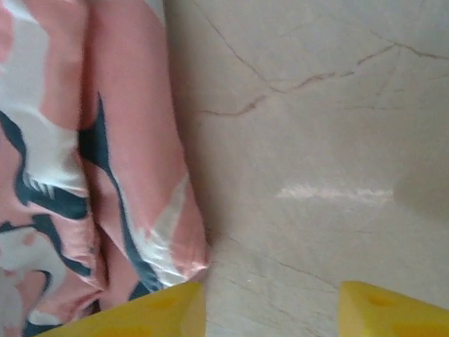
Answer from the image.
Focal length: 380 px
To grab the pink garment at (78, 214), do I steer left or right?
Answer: Left
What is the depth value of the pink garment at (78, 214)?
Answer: 146 mm
